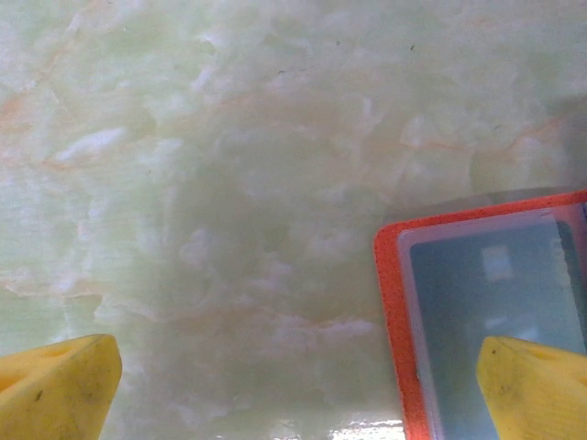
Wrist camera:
Along the camera's viewing axis, the spot at (x=234, y=145) is 14 cm out.
The spot at (x=242, y=203) and the spot at (x=234, y=145) sit about 2 cm from each other.
The camera sees the spot at (x=98, y=247) at a depth of 14 cm.
The distance of the spot at (x=545, y=123) from the spot at (x=98, y=247) is about 17 cm.
